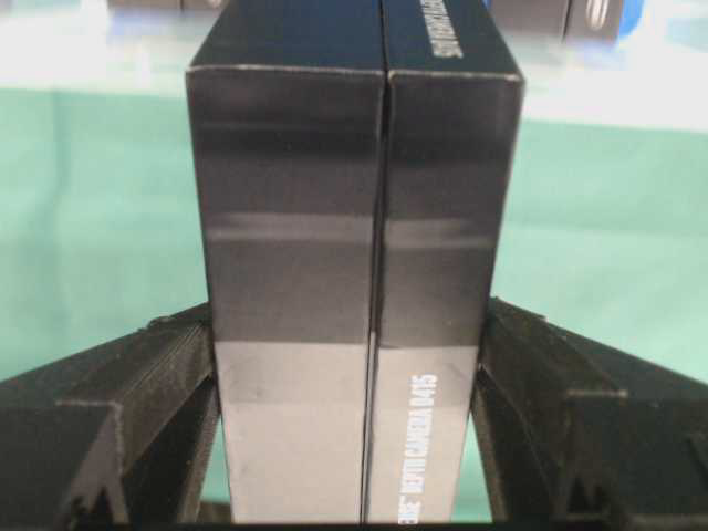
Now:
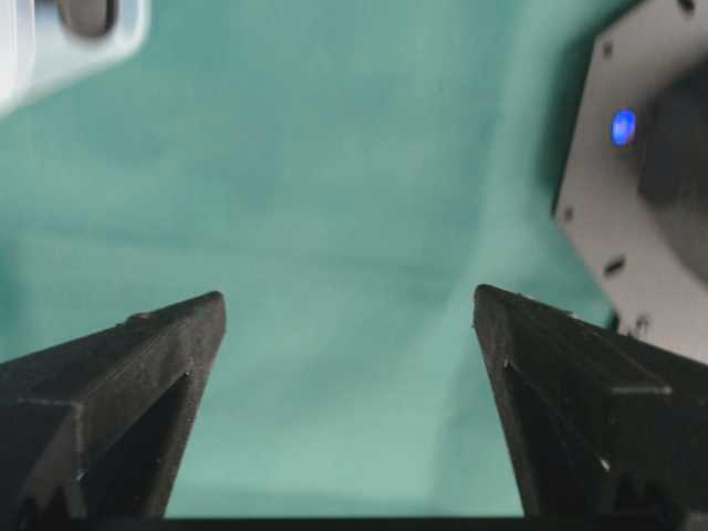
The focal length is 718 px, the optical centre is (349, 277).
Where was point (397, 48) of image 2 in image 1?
out of view
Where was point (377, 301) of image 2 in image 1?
out of view
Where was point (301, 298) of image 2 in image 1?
out of view
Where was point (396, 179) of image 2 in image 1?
out of view
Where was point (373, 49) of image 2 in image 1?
out of view
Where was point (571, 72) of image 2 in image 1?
out of view
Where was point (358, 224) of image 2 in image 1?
out of view
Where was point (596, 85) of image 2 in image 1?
out of view
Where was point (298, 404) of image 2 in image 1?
out of view
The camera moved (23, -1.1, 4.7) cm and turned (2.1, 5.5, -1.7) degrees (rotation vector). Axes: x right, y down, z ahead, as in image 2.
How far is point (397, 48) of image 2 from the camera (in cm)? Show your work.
Same point in image 1: out of view, so can't triangulate
Depth ≈ 35.2 cm
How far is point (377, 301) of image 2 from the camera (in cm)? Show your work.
Same point in image 1: out of view, so can't triangulate
Depth ≈ 40.4 cm
